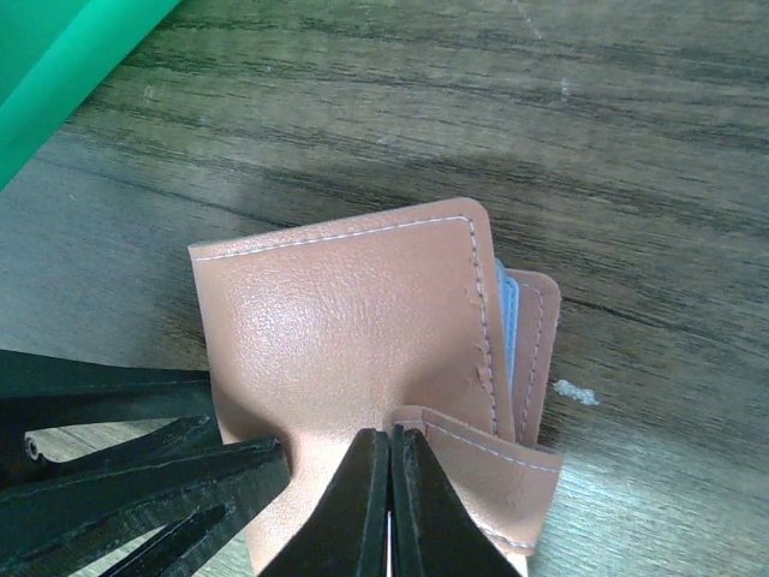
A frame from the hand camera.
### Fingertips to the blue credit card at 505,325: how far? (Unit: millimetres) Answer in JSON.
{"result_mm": 36}

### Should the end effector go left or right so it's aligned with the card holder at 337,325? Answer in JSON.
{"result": "left"}

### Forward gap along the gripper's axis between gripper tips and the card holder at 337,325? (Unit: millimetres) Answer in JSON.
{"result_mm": 16}

